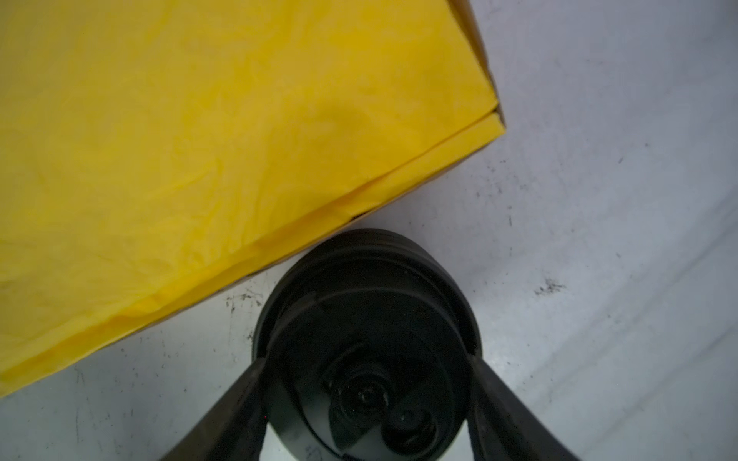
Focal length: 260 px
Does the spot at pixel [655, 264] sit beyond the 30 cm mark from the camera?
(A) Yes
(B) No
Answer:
B
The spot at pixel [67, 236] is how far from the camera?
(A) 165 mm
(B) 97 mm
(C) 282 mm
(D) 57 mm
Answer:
B
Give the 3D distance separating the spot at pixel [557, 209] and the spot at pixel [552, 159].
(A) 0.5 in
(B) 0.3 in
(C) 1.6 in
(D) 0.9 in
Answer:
D
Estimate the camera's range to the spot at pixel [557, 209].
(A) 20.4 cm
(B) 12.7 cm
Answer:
B
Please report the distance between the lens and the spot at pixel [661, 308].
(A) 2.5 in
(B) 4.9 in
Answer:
B
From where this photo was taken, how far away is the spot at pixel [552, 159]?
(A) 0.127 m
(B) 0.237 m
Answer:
A
